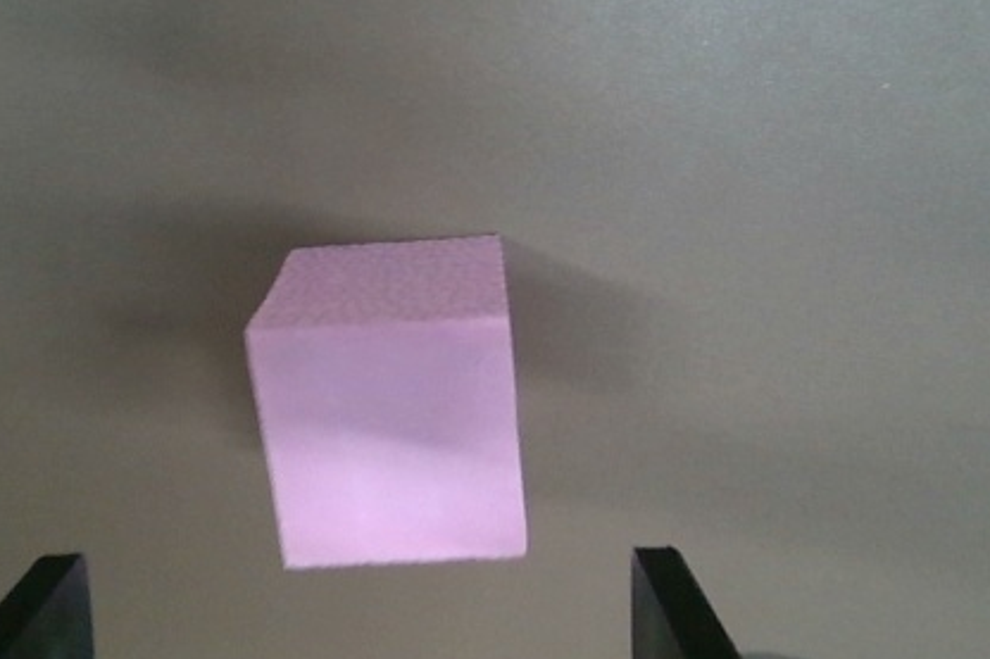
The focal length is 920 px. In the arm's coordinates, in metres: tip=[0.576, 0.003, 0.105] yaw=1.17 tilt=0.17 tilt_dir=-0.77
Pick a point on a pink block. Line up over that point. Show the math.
Pink block: pixel (379, 341)
Going straight down, the gripper lands at: (389, 427)
Gap right in the image ≈ -0.001 m
Gap up in the image ≈ 0.021 m
Image right, in the arm's axes = (cos(yaw), sin(yaw)) = (cos(1.17), sin(1.17)) = (0.390, 0.921)
Image up, in the arm's axes = (-sin(yaw), cos(yaw)) = (-0.921, 0.390)
Move = gap right × image right + gap up × image up = -0.001 × (0.390, 0.921) + 0.021 × (-0.921, 0.390) = (-0.020, 0.007) m
Goal = tip + move = (0.576, 0.003) + (-0.020, 0.007) = (0.556, 0.010) m
Distance to move = √((-0.020)² + 0.007²) = 0.021 m
Lined up before the move (within 0.02 m)? 0.021 ≥ 0.02, so no
